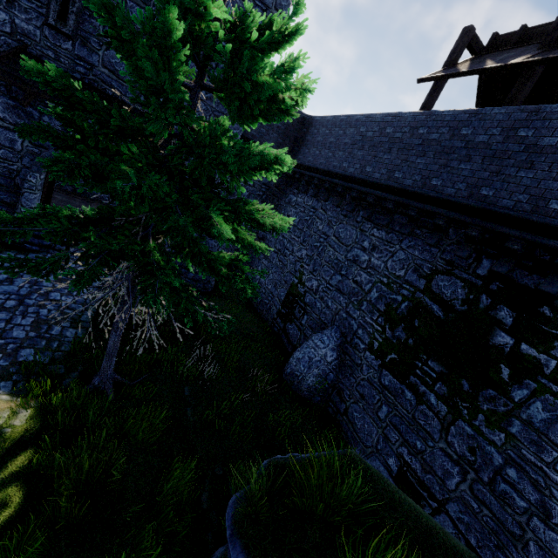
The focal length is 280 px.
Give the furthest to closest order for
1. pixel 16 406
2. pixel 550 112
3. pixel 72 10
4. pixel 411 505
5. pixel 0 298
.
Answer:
1. pixel 72 10
2. pixel 0 298
3. pixel 550 112
4. pixel 16 406
5. pixel 411 505

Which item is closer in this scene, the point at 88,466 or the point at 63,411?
the point at 88,466

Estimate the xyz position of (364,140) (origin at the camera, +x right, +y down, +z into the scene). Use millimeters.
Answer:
(3440, -5592, 11289)

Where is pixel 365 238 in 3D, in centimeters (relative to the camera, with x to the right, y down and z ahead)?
(332, -155, 1066)

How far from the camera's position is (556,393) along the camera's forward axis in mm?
5605

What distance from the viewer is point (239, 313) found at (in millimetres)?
13453

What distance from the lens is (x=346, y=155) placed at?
1198cm

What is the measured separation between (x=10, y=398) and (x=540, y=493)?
34.8 ft

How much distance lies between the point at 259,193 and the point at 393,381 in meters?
12.8

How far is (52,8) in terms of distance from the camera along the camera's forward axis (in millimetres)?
8539

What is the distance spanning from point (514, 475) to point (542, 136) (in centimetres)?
746

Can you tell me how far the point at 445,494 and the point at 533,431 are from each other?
8.46 ft

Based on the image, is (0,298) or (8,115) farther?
(8,115)

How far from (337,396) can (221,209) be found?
8313 millimetres

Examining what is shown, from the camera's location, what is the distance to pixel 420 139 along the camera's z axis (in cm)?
908

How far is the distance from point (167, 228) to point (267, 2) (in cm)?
1224

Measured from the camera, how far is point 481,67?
7.97 meters

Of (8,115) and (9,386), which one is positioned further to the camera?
(8,115)

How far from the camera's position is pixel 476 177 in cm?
737

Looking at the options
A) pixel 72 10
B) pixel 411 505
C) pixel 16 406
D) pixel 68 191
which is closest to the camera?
pixel 411 505

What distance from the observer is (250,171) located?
4.34 m

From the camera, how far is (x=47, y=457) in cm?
479

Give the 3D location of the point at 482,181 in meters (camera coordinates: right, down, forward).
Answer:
(5.26, -2.51, 7.21)
